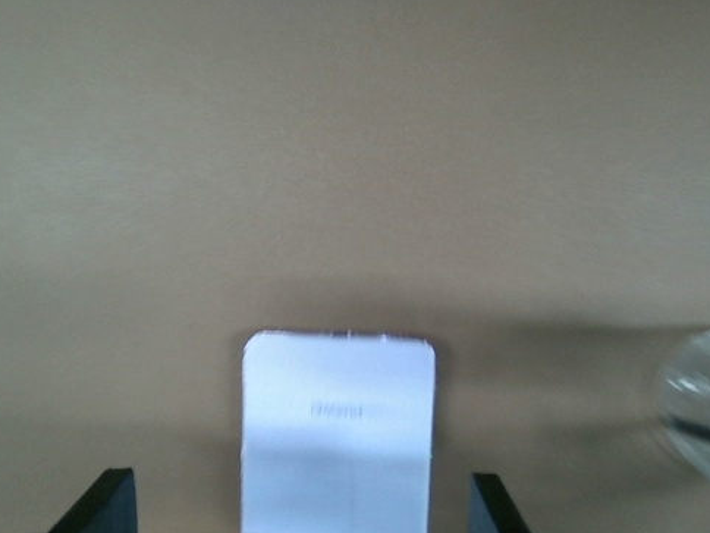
The spot at pixel [40, 470] sits 23.2 cm from the camera.
In the real scene, the spot at pixel [37, 238] and the spot at pixel [103, 499] are separated by 14.0 cm, point to point.
Comparing how far the spot at pixel [37, 238] and the spot at pixel [103, 499] are from the camera, the farther is the spot at pixel [37, 238].
The spot at pixel [509, 241] appears at a camera distance of 23.1 cm.
Measured from the camera, the spot at pixel [533, 90] is 22.9 cm away.
The camera is separated from the spot at pixel [641, 82] by 22.9 cm.
From the viewpoint of this photo, the spot at pixel [0, 118] is 22.7 cm away.
A string stretched from the spot at pixel [533, 90] to the spot at pixel [641, 82] would measure 4.4 cm.
